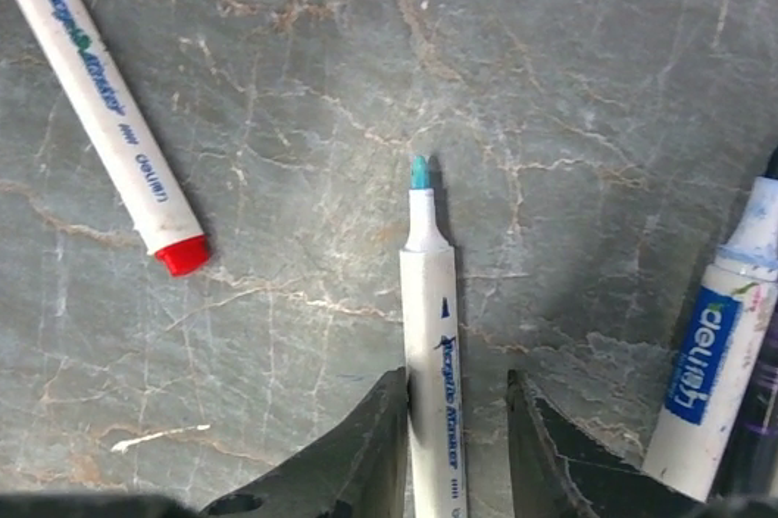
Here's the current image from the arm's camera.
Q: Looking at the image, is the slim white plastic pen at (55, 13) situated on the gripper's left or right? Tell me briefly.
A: Left, judging by the image.
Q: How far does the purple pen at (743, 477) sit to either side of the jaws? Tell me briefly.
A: Close to 63 mm right.
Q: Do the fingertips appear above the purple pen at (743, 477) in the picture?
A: Yes.
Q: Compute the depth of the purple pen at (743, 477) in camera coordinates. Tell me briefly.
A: Around 140 mm.
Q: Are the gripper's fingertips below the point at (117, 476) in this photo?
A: No.
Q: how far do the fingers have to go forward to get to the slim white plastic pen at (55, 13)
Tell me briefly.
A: 64 mm along the approach axis.
